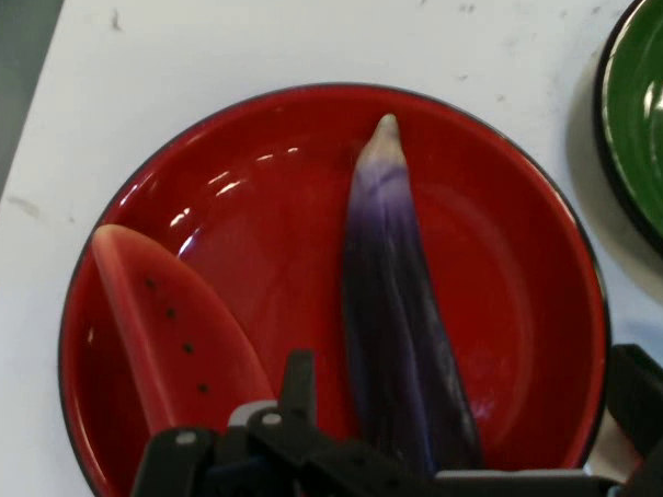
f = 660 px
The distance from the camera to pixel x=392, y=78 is 37.6 centimetres.
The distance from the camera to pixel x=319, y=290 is 33.2 centimetres.
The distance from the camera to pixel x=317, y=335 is 32.3 centimetres.
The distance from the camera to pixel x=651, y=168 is 32.5 centimetres.
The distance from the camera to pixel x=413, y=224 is 30.8 centimetres.
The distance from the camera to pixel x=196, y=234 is 34.9 centimetres.
